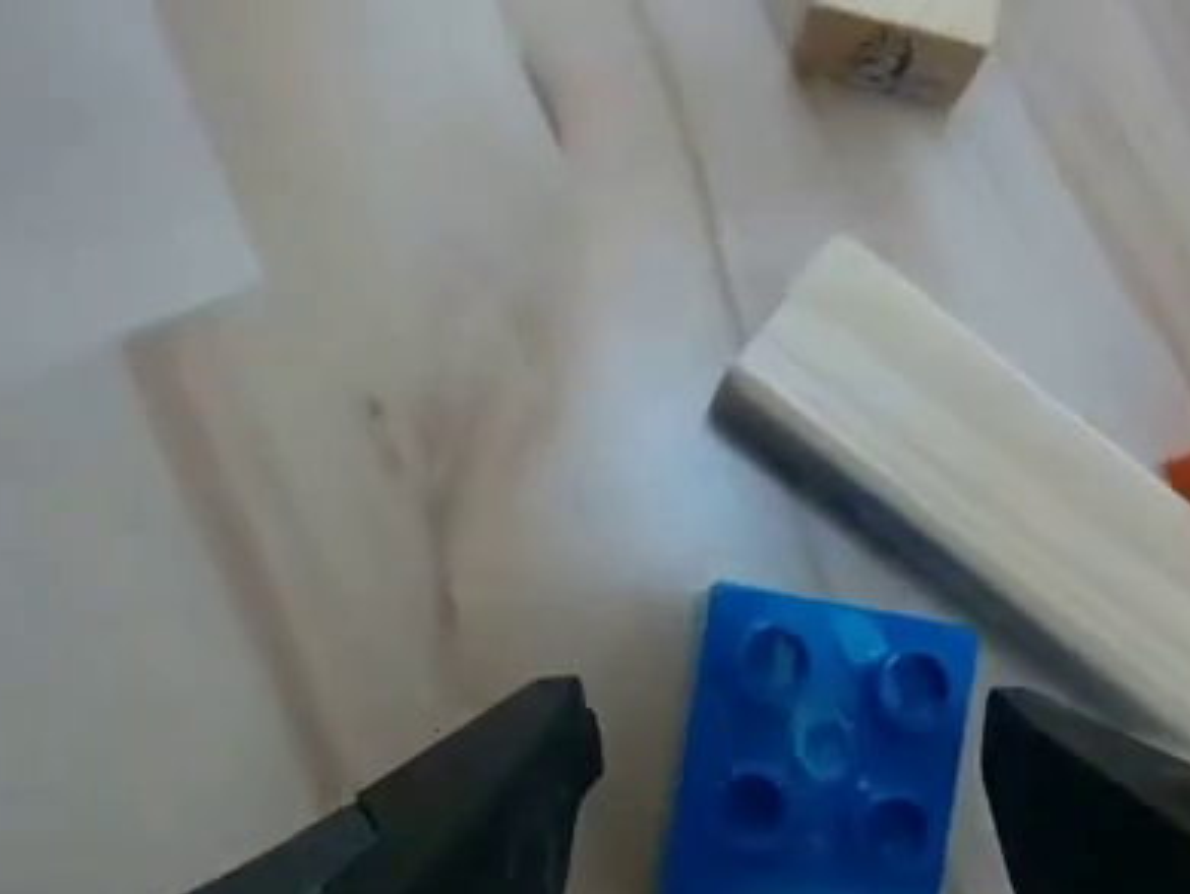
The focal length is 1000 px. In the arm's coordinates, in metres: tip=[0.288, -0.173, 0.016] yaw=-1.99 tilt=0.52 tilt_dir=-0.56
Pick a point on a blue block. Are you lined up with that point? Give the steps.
Blue block: pixel (828, 706)
Where the gripper would land: (794, 726)
Gap right in the image ≈ 0.003 m
Gap up in the image ≈ 0.003 m
Image right, in the arm's axes = (cos(yaw), sin(yaw)) = (cos(-1.99), sin(-1.99)) = (-0.407, -0.913)
Image up, in the arm's axes = (-sin(yaw), cos(yaw)) = (0.913, -0.407)
Move = gap right × image right + gap up × image up = 0.003 × (-0.407, -0.913) + 0.003 × (0.913, -0.407) = (0.002, -0.004) m
Target = tip + move = (0.288, -0.173) + (0.002, -0.004) = (0.290, -0.177) m
Length of the move = √(0.002² + (-0.004)²) = 0.004 m
Lined up (within 0.02 m)? 0.004 < 0.02, so yes
